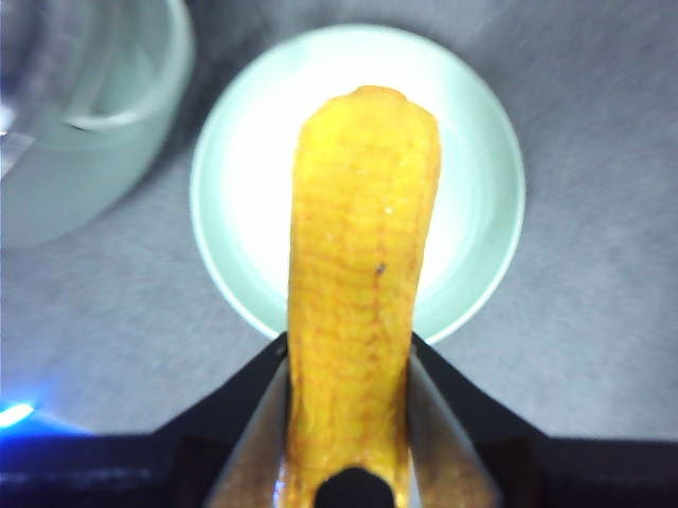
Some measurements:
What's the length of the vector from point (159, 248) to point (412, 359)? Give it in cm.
about 25.6 centimetres
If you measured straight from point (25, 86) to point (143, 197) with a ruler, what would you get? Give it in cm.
about 14.9 centimetres
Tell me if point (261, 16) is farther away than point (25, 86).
yep
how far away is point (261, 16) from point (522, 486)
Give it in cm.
about 31.2 centimetres
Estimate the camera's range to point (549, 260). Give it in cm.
about 32.3 centimetres
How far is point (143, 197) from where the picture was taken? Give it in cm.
about 32.0 centimetres
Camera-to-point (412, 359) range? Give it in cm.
about 11.3 centimetres
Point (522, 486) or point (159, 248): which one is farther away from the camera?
point (159, 248)
